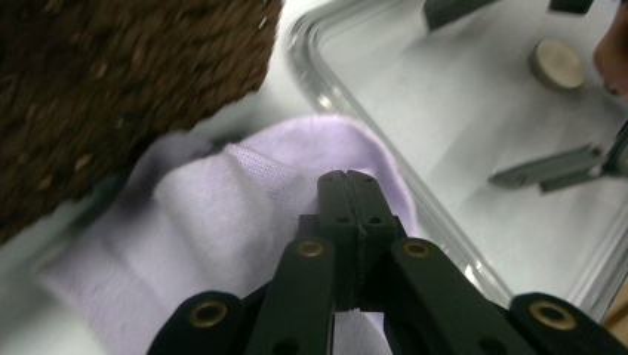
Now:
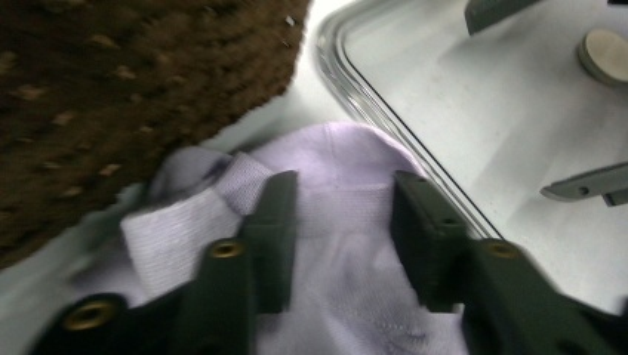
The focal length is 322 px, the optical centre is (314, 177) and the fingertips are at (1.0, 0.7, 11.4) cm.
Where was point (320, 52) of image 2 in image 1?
[293, 51]
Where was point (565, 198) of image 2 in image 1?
[508, 187]
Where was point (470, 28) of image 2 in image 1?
[427, 26]
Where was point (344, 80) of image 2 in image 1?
[315, 78]
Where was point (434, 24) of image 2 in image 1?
[402, 26]
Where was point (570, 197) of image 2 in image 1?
[513, 186]
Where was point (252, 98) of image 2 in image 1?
[225, 94]
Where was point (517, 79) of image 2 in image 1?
[473, 78]
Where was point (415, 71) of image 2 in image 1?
[383, 71]
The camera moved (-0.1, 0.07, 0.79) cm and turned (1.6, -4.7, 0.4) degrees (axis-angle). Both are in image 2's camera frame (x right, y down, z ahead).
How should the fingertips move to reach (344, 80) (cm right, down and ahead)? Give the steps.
Match in image 1: (315, 78)
Lens distortion: small
With the camera's turn undone = (315, 78) rotated by (-1.6, 4.7, -0.4) degrees = (341, 87)
Shift in y = 87 − 80 = 7 px, too small to triangulate
Depth ≈ 14.6 cm
Right of the camera = (x − centre x) × depth / focal length = (344 − 314) × 14.6 / 322 = 1.4 cm
Down from the camera = (y − centre y) × depth / focal length = (80 − 177) × 14.6 / 322 = -4.4 cm
From the fingertips = (right, down, depth) − fingertips = (1.4, -4.4, 14.6) − (1.0, 0.7, 11.4) = (0.4, -5.1, 3.2) cm
Would closing now pinch that exact spot? no
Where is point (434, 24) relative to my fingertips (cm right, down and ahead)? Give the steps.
Match in image 1: (402, 26)
Lens distortion: small
With the camera's turn undone = (402, 26) rotated by (-1.6, 4.7, -0.4) degrees = (429, 32)
Shift in y = 32 − 24 = 8 px, too small to triangulate
Depth ≈ 17.1 cm
Right of the camera = (x − centre x) × depth / focal length = (434 − 314) × 17.1 / 322 = 6.4 cm
Down from the camera = (y − centre y) × depth / focal length = (24 − 177) × 17.1 / 322 = -8.1 cm
From the fingertips = (right, down, depth) − fingertips = (6.4, -8.1, 17.1) − (1.0, 0.7, 11.4) = (5.4, -8.8, 5.7) cm
Would closing now pinch that exact spot? no
